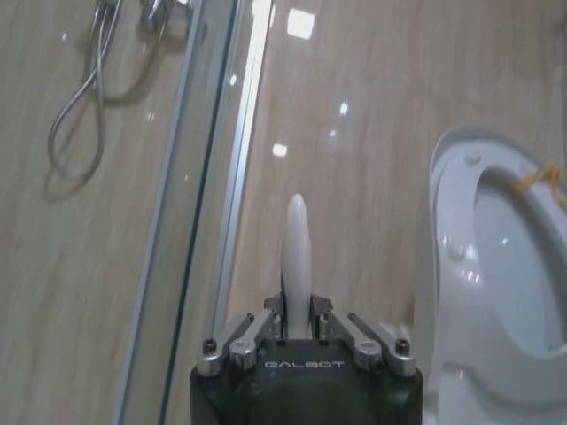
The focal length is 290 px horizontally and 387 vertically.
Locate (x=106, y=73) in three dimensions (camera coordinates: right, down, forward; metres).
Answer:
(-0.490, -0.292, 0.772)

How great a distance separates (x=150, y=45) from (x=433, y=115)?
2.875ft

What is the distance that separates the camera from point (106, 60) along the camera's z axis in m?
0.78

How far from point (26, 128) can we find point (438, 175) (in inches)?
38.34

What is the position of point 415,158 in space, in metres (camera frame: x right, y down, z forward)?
(0.404, -0.139, 0.893)

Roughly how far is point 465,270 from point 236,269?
1.763 ft

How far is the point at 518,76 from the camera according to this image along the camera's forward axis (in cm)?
97.4

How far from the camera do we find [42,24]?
74.9 cm

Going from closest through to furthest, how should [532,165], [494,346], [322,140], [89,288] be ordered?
[494,346] < [532,165] < [89,288] < [322,140]

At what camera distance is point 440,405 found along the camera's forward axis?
474mm

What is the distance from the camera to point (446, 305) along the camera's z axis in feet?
1.57

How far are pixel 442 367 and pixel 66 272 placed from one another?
825 mm

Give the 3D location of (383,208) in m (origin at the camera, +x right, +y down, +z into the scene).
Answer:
(0.287, -0.019, 0.854)

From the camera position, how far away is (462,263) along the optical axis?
0.50m

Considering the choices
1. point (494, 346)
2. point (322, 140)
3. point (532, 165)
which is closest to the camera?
point (494, 346)

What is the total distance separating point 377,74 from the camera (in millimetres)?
923

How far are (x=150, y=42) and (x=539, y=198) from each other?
99.1 centimetres

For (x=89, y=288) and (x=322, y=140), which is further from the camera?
(x=322, y=140)

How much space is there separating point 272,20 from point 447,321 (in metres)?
0.80

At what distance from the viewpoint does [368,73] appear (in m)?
0.92

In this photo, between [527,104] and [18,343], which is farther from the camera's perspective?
[527,104]

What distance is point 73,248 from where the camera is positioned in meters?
0.70

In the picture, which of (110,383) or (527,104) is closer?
(110,383)
